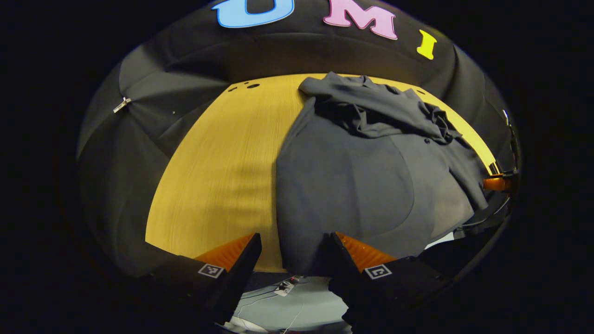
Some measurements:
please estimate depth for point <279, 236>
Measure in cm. 14.1 centimetres
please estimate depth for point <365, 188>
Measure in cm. 17.0 centimetres
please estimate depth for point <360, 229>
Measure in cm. 13.8 centimetres
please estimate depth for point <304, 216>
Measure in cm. 15.1 centimetres
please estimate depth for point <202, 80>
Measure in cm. 46.5 centimetres
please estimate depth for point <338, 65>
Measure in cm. 50.5 centimetres
